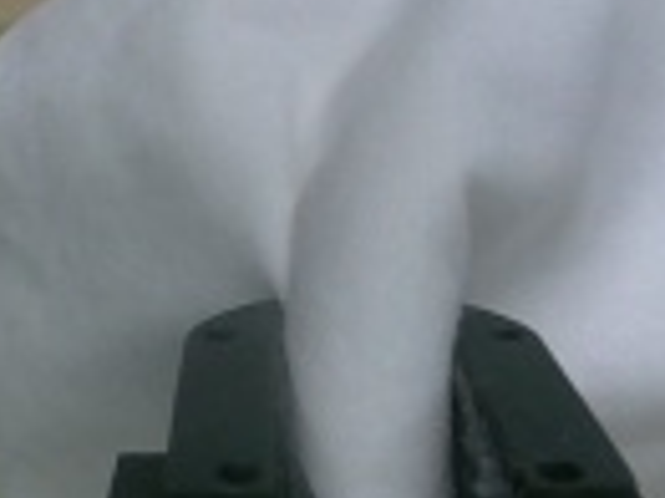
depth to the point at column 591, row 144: 11.3 cm.
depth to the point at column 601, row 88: 11.5 cm.
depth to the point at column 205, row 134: 11.3 cm.
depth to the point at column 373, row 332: 9.2 cm.
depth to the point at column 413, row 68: 11.2 cm.
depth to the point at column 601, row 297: 10.6 cm.
